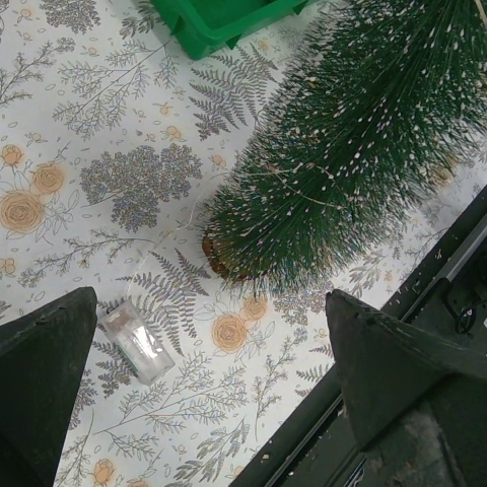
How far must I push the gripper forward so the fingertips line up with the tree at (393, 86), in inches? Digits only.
2.0
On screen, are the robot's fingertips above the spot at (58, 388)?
yes
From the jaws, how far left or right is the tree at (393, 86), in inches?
2.6 right
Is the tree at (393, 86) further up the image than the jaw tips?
yes
